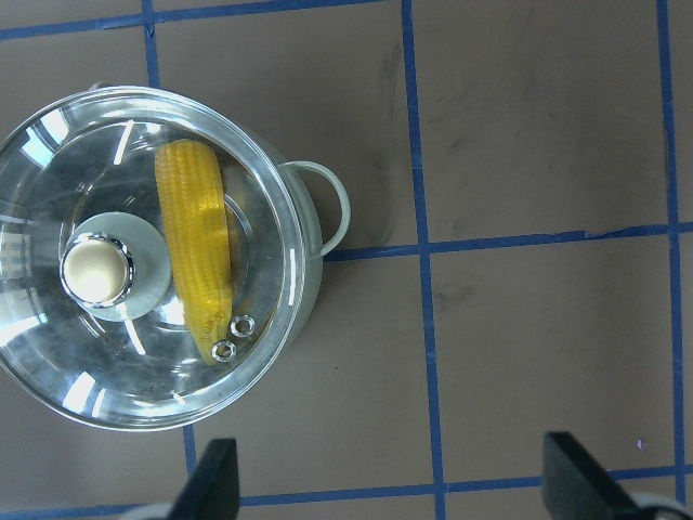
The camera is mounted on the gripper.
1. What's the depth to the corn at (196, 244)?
15 in
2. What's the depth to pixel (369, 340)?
19 in
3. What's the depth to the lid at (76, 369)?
15 in
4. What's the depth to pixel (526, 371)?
19 in
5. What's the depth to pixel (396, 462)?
19 in
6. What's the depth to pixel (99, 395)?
15 in
